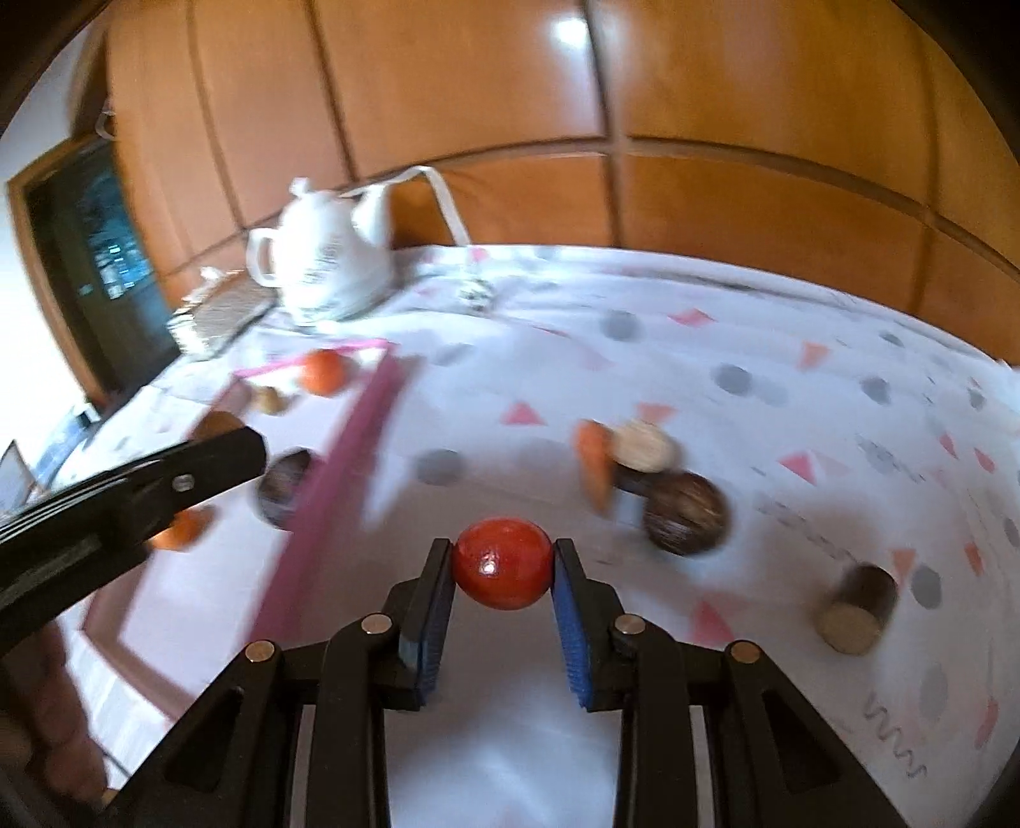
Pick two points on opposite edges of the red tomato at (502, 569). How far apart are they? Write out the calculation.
True size ≈ 2.7 cm
Endpoints: (502, 517), (502, 610)
Size in pixels = 610 - 517 = 93 px
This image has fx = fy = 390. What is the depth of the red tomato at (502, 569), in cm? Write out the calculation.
Depth = focal length * true size / size in pixels = 390 * 2.7 / 93 = 11.3 cm
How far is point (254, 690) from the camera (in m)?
0.052
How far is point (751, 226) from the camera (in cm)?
30.3
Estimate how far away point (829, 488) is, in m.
0.169
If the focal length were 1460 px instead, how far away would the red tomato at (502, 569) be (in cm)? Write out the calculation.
Depth = focal length * true size / size in pixels = 1460 * 2.7 / 93 = 42.4 cm
